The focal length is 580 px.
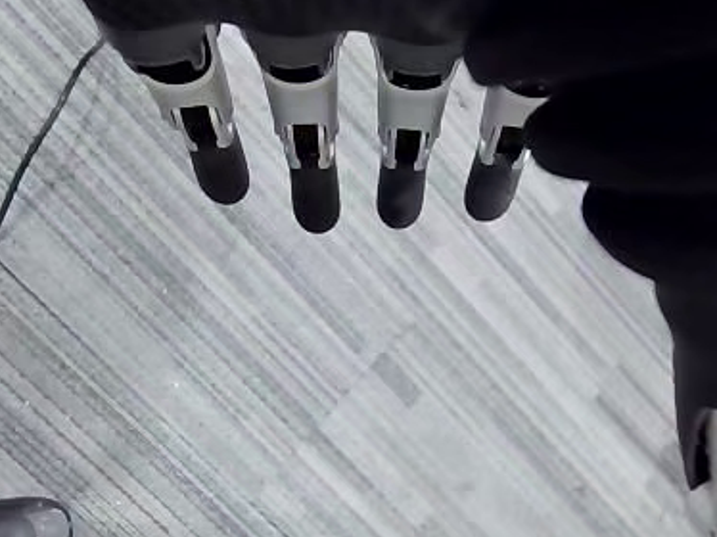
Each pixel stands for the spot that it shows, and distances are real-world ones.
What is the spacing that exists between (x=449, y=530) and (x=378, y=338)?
233 millimetres

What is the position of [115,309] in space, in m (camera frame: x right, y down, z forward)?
(-0.233, 0.042, 0.599)

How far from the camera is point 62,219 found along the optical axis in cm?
60.6

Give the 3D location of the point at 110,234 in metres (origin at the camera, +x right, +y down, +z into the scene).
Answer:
(-0.244, -0.032, 0.615)

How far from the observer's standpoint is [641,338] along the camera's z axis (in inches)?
32.66

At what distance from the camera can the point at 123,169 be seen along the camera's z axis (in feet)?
2.088

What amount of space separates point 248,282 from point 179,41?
554 mm

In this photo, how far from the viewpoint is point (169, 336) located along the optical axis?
607mm

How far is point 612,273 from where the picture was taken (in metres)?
0.847

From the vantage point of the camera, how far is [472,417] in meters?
0.690

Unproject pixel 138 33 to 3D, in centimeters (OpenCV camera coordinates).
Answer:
(-3.3, -3.6, 9.7)

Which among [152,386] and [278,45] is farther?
[152,386]

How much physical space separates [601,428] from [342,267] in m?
0.418

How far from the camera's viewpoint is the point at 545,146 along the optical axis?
0.066m

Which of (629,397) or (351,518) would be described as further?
(629,397)

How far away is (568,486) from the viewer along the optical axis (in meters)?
0.708

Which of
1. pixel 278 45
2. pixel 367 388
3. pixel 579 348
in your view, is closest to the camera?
pixel 278 45

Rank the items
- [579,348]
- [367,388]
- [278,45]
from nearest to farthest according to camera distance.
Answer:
[278,45]
[367,388]
[579,348]

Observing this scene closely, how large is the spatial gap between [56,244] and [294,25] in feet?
1.917

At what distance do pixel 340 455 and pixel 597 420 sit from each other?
370 millimetres

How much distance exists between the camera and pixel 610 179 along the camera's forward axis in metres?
0.058

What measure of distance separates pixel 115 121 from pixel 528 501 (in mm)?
633

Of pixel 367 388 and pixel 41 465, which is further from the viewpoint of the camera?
pixel 367 388
